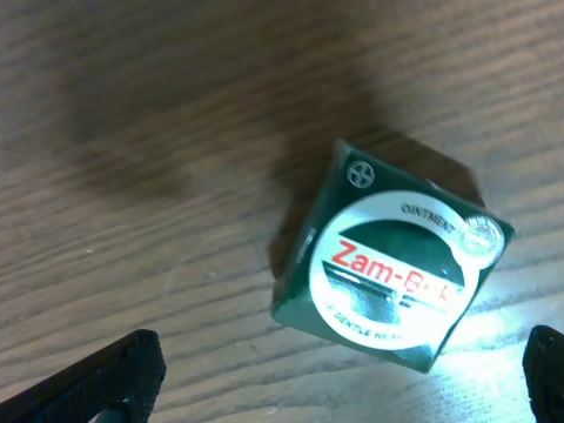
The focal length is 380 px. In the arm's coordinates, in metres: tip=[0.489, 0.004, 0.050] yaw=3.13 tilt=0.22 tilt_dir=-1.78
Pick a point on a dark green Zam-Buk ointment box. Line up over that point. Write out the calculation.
Dark green Zam-Buk ointment box: pixel (400, 246)
Going straight down, the gripper lands at: (327, 293)
Offset right in the picture ≈ 0.023 m
Offset up in the picture ≈ 0.016 m
Picture right, in the arm's axes = (cos(yaw), sin(yaw)) = (cos(3.13), sin(3.13)) = (-1.000, 0.012)
Picture up, in the arm's axes = (-sin(yaw), cos(yaw)) = (-0.012, -1.000)
Move = offset right × picture right + offset up × picture up = 0.023 × (-1.000, 0.012) + 0.016 × (-0.012, -1.000) = (-0.023, -0.016) m
New position = tip + move = (0.489, 0.004) + (-0.023, -0.016) = (0.466, -0.012) m
Length of the move = √((-0.023)² + (-0.016)²) = 0.028 m
Lined up already (within 0.02 m)? 0.028 ≥ 0.02, so no
